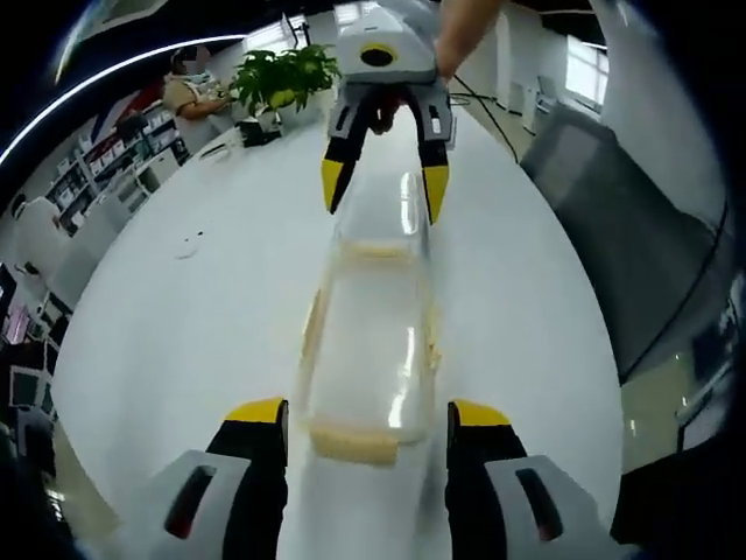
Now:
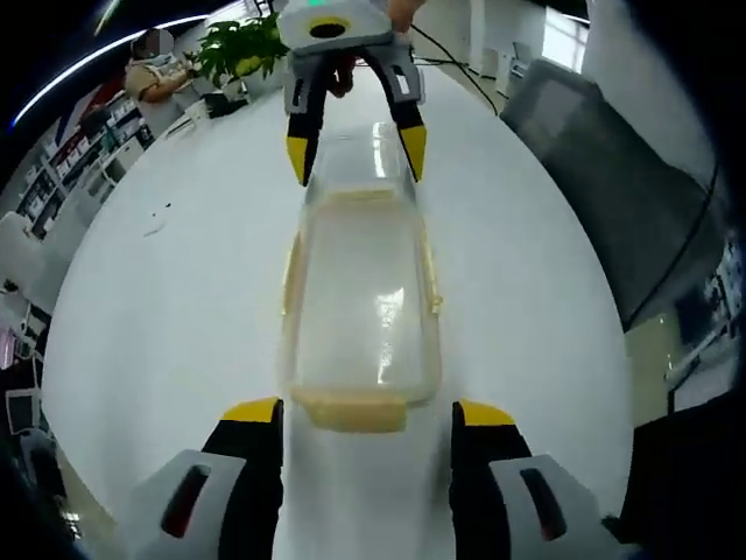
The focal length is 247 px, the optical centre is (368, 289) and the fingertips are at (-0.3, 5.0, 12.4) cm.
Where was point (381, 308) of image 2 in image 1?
[387, 360]
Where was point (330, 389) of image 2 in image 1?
[335, 424]
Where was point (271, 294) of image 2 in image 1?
[292, 337]
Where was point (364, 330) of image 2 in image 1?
[370, 378]
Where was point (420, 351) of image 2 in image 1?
[416, 401]
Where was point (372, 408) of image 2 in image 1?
[369, 444]
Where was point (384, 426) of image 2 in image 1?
[378, 460]
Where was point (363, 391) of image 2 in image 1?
[363, 429]
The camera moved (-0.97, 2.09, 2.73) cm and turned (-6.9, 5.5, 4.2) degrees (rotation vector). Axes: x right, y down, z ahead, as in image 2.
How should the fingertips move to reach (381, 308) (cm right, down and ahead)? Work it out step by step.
Same point in image 1: (387, 360)
Lens distortion: too large to triangulate
Depth by eye ≈ 18.1 cm
Right of the camera = (x - centre x) × depth / focal length = (381 - 368) × 18.1 / 247 = 1.0 cm
Down from the camera = (y - centre y) × depth / focal length = (308 - 289) × 18.1 / 247 = 1.4 cm
From the fingertips = (right, down, depth) - fingertips = (1.0, 1.4, 18.1) - (-0.3, 5.0, 12.4) = (1.3, -3.6, 5.7) cm
If I closed now, would that point be between the fingertips? no
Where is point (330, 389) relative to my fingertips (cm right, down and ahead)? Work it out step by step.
Same point in image 1: (335, 424)
Lens distortion: too large to triangulate
Depth by eye ≈ 15.6 cm
Right of the camera ≈ -2.6 cm
Down from the camera ≈ 6.7 cm
From the fingertips = (right, down, depth) - fingertips = (-2.6, 6.7, 15.6) - (-0.3, 5.0, 12.4) = (-2.3, 1.7, 3.2) cm
If I closed now, would that point be between the fingertips? no
